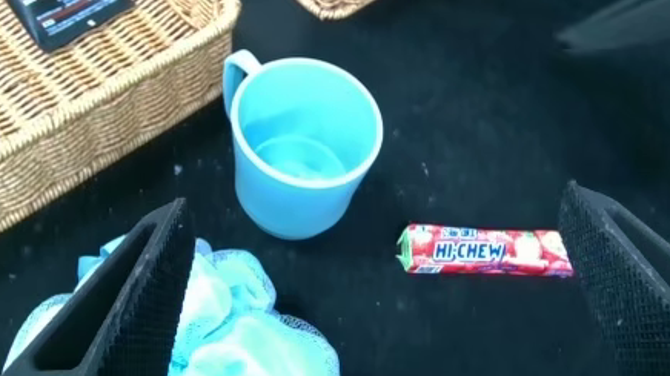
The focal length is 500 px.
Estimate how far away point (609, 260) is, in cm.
9.8
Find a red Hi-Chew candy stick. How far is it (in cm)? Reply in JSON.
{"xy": [440, 249], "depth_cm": 32.3}
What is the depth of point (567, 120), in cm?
41.5
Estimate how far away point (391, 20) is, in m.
0.42
